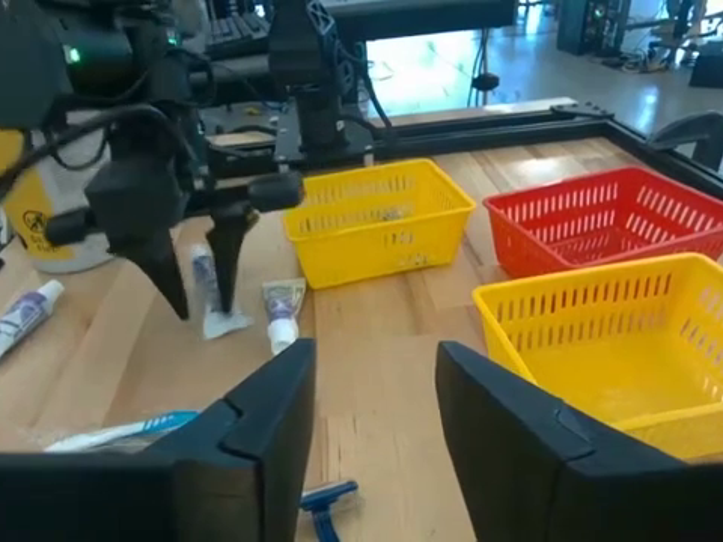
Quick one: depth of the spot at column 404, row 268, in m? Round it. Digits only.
0.41
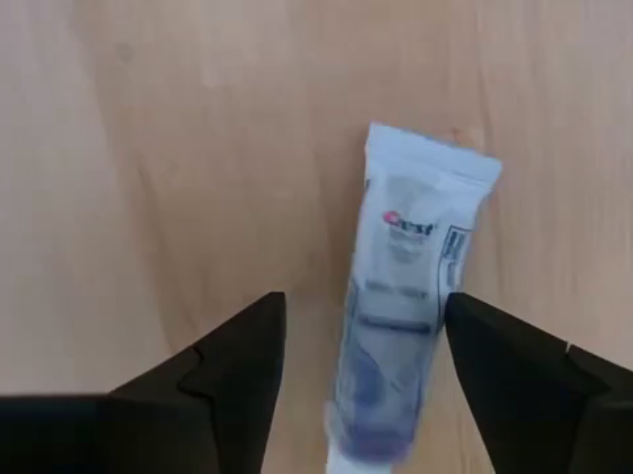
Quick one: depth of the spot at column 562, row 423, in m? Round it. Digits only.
0.06
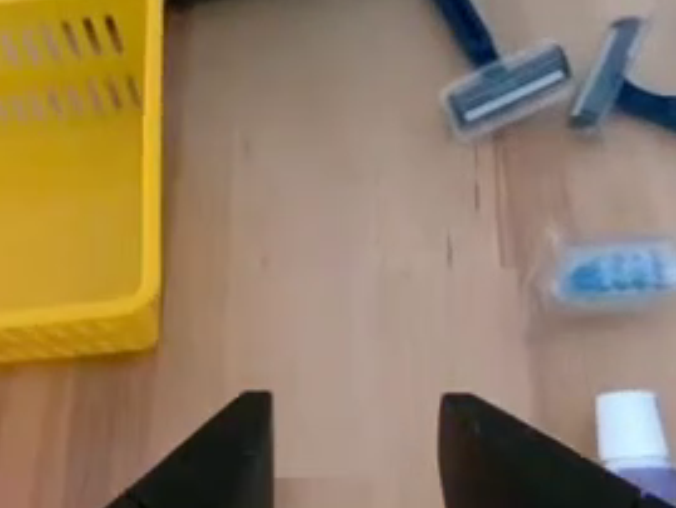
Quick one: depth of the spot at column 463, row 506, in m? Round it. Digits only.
0.09
